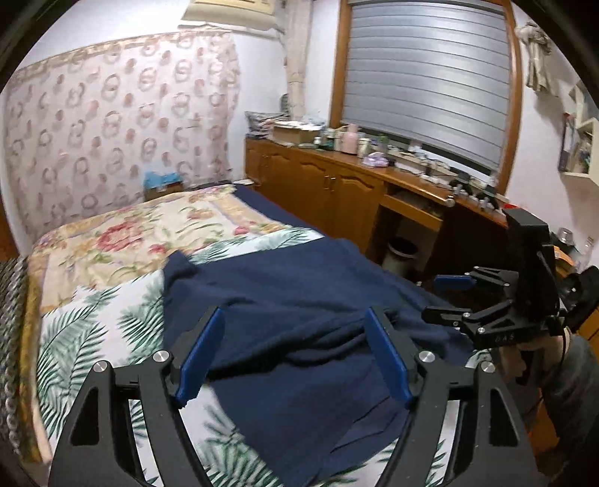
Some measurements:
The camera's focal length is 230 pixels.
Need to know the nearer one: pixel (381,354) or pixel (349,138). Reply in plain English. Answer: From the camera's viewpoint, the closer of pixel (381,354) and pixel (349,138) is pixel (381,354).
Need to know the nearer one: pixel (297,303) or pixel (411,145). Reply in plain English. Answer: From the camera's viewpoint, the closer of pixel (297,303) and pixel (411,145) is pixel (297,303).
Need to know the nearer one: pixel (131,138) or pixel (204,217). Reply in plain English. Answer: From the camera's viewpoint, the closer of pixel (131,138) and pixel (204,217) is pixel (204,217).
depth from camera for pixel (376,232)
Reply in plain English. Answer: Pixel (376,232) is at a depth of 4.7 feet.
If I drew a straight line from pixel (376,232) to pixel (411,145), how long would it be? Reply in plain English. Answer: The straight-line distance between pixel (376,232) and pixel (411,145) is 2.5 feet.
